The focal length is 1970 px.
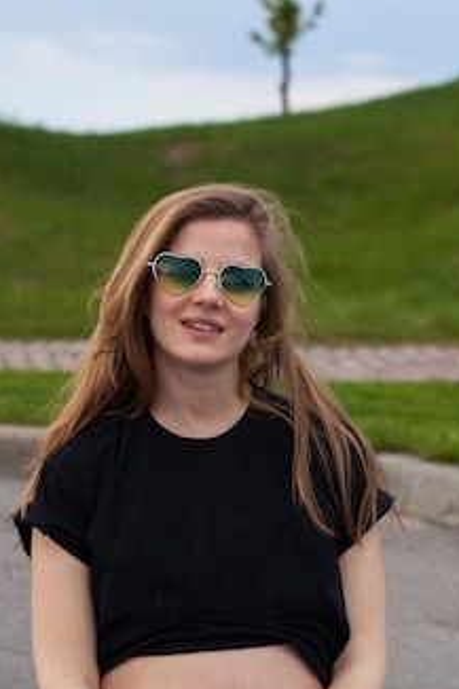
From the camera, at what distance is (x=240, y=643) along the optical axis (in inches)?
132

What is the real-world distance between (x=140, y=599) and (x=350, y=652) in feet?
1.30

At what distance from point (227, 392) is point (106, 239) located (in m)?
19.5

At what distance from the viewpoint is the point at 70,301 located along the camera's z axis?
61.6 feet

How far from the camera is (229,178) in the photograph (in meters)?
26.0

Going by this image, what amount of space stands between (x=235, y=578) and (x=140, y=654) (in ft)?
0.69

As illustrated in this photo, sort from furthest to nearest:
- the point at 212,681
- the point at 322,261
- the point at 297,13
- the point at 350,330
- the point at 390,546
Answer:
1. the point at 297,13
2. the point at 322,261
3. the point at 350,330
4. the point at 390,546
5. the point at 212,681

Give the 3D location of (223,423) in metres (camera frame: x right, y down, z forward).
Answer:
(-0.01, 0.14, 3.53)

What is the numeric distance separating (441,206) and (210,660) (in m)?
21.1

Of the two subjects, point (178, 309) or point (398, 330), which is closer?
point (178, 309)

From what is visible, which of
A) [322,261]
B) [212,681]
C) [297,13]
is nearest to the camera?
[212,681]

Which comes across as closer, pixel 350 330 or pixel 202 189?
pixel 202 189

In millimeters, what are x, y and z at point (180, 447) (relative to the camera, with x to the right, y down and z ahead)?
(-86, 181, 3467)

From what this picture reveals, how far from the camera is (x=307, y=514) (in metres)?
3.42

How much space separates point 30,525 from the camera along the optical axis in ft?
11.3

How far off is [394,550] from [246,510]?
4079 millimetres

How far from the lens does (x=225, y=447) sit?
11.4 feet

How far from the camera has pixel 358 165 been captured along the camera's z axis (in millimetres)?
25956

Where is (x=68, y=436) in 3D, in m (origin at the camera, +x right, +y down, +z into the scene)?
(-0.29, 0.17, 3.53)

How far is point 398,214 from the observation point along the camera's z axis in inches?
947

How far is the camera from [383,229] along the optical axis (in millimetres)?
23457

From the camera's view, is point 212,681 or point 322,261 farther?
point 322,261

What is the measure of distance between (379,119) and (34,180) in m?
5.44
